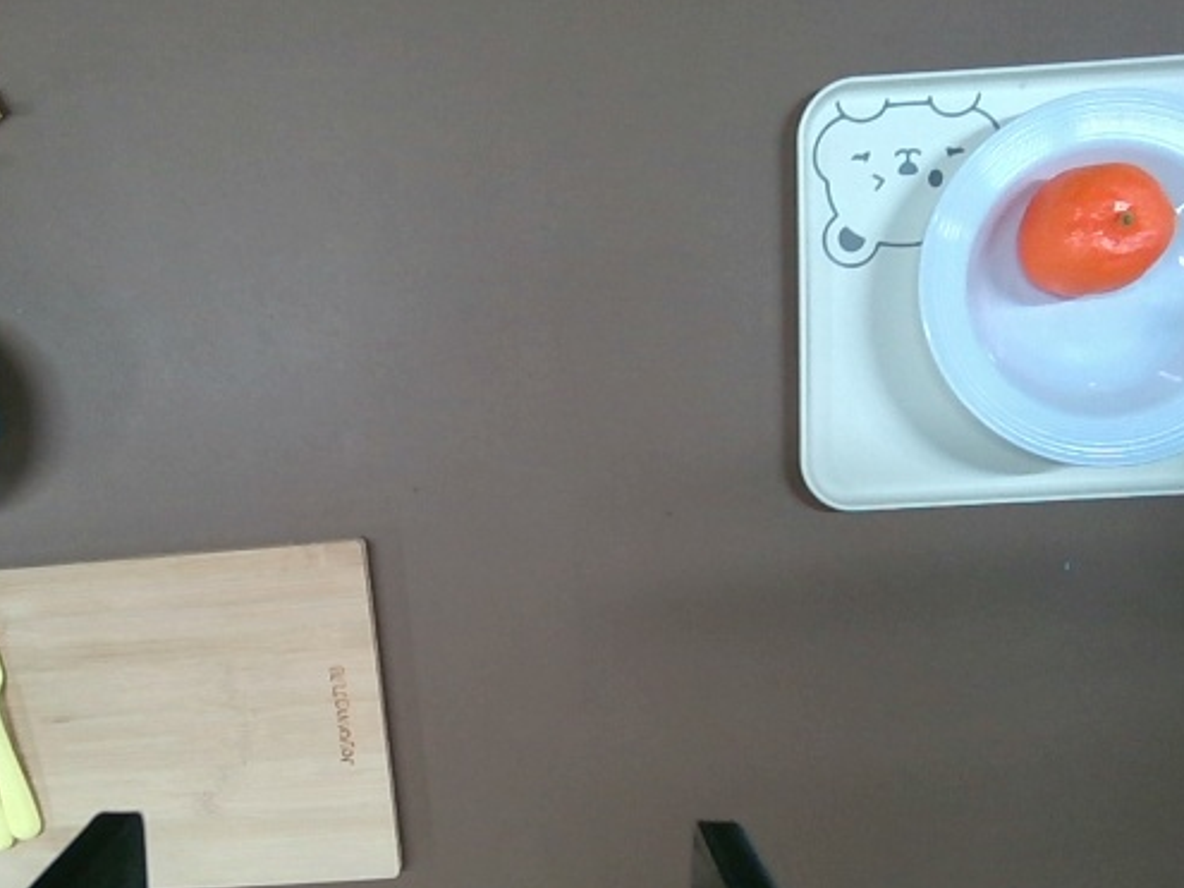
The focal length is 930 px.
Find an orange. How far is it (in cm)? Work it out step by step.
Location: (1099, 228)
Endpoints: (1086, 166), (1105, 291)
Size in pixels = √((1105 - 1086)² + (291 - 166)²) = 126 px
Physical size ≈ 7.3 cm
Distance = focal length × physical size / size in pixels = 930 × 7.3 / 126 = 53.9 cm
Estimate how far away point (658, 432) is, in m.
0.605
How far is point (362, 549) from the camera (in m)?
0.613
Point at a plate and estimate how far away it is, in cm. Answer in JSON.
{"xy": [1094, 384], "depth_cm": 58.7}
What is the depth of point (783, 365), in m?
0.596
